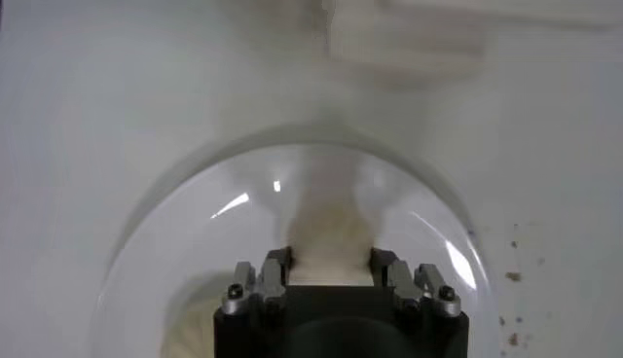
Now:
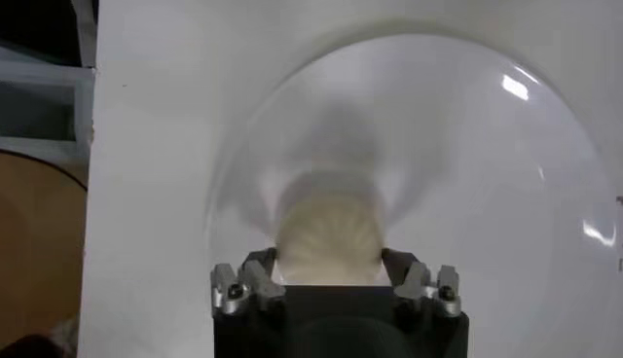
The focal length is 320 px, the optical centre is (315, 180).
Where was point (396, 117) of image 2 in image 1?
[276, 212]
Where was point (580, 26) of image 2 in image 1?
[439, 123]
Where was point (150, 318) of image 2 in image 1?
out of view
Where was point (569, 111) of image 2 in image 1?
[429, 200]
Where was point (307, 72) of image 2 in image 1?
[188, 181]
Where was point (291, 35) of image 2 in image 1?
[183, 141]
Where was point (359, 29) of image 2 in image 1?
[244, 134]
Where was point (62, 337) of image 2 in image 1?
out of view
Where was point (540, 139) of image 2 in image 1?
[407, 225]
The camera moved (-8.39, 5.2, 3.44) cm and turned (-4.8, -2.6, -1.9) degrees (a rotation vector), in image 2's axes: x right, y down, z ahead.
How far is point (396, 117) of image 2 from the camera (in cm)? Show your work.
In image 1: (276, 212)
Lens distortion: small
Corrected for the turn = (276, 212) rotated by (4.8, 2.6, 1.9) degrees = (290, 184)
Shift in x = 290 - 396 = -106 px
Pixels from centre = 290 - 315 = -25 px
Depth = (focal length · move right - pixels from centre · move ahead) / shift = (320 · (-8.39) - (-25) · 3.44) / (-106) = (-2684.8 - (-86)) / (-106) = -2598.8 / (-106) = 24.5 cm
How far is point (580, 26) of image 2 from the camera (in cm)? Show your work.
In image 1: (439, 123)
Lens distortion: small
Corrected for the turn = (439, 123) rotated by (4.8, 2.6, 1.9) degrees = (461, 98)
Shift in x = 461 - 580 = -119 px
Pixels from centre = 461 - 315 = 146 px
Depth = (focal length · move right - pixels from centre · move ahead) / shift = (320 · (-8.39) - 146 · 3.44) / (-119) = (-2684.8 - 502.24) / (-119) = -3187.04 / (-119) = 26.8 cm
